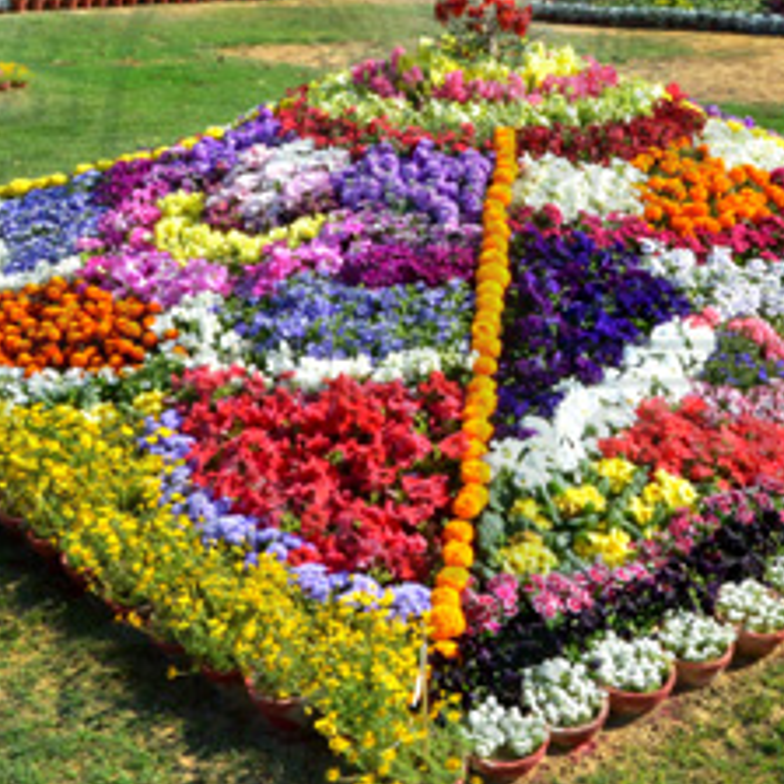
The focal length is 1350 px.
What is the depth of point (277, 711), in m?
4.03
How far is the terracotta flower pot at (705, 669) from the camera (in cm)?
434.4
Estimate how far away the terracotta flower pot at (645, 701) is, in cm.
420.7
